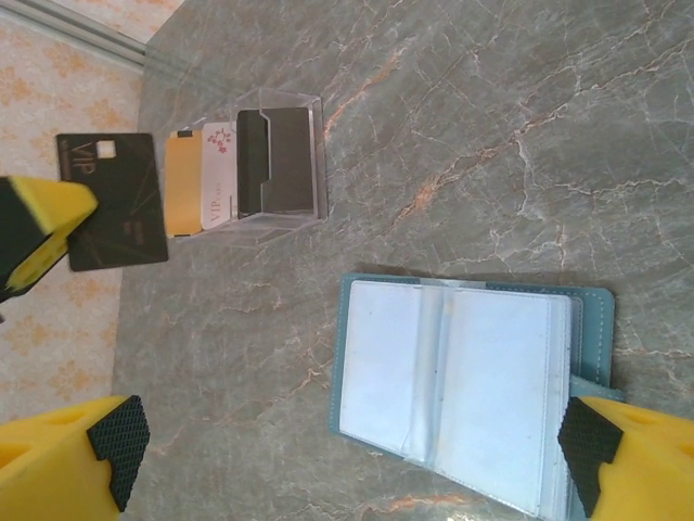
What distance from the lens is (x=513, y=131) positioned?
0.723 ft

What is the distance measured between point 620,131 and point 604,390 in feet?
0.364

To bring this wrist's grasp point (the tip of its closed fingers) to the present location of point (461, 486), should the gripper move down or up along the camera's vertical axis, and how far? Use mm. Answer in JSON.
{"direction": "down", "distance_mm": 84}

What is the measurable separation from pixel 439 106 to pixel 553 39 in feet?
0.223

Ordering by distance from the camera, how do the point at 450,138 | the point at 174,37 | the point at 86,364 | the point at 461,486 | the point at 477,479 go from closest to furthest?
1. the point at 477,479
2. the point at 461,486
3. the point at 450,138
4. the point at 174,37
5. the point at 86,364

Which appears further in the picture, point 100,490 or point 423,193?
point 423,193

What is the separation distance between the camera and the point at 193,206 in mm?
343

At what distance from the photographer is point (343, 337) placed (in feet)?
0.904

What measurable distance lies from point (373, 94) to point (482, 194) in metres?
0.118

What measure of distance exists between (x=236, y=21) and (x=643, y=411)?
1.668ft

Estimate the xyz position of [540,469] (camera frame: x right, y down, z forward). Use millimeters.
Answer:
(81, 91, 179)

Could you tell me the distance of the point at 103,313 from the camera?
67.6 centimetres

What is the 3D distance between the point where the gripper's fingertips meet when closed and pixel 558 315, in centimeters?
12.4

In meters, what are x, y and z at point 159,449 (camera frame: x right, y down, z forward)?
(-0.216, 0.218, 0.475)

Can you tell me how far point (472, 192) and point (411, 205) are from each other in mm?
41

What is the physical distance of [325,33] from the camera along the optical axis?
343 millimetres

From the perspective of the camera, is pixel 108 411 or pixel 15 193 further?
pixel 15 193

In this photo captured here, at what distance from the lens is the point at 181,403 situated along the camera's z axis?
1.471ft

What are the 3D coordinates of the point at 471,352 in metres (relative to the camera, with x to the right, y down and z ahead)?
(0.059, 0.047, 0.209)

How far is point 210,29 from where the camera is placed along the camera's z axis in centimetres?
50.3

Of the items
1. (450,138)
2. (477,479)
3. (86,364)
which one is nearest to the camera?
(477,479)

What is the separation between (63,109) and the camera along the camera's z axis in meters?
0.655

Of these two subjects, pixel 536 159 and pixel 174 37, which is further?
pixel 174 37

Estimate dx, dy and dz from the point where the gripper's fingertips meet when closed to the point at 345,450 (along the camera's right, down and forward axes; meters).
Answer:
(-0.004, 0.092, 0.185)

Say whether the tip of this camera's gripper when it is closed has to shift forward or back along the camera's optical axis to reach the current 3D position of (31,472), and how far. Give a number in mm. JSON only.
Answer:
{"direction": "back", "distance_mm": 31}

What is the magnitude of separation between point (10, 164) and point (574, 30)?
72.3 cm

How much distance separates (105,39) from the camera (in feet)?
2.216
